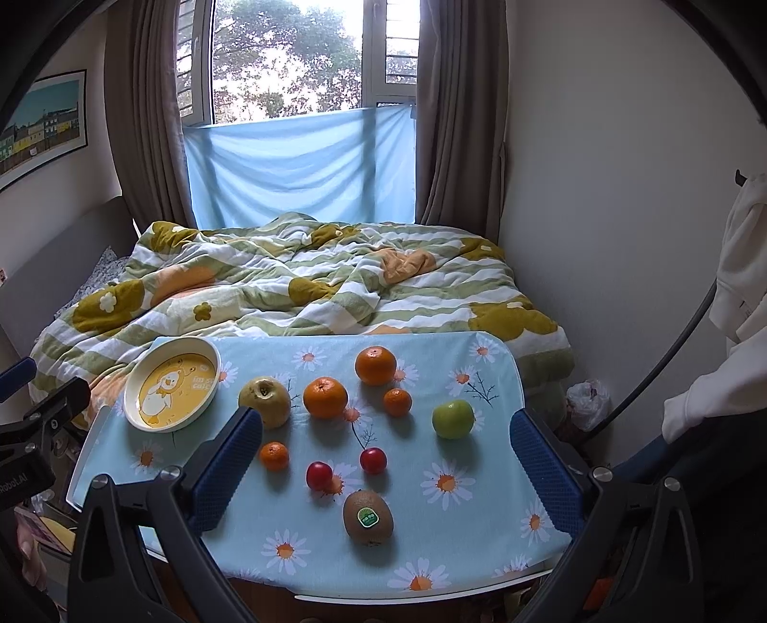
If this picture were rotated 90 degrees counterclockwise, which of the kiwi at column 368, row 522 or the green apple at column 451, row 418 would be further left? the green apple
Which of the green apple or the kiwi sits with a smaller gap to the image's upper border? the green apple
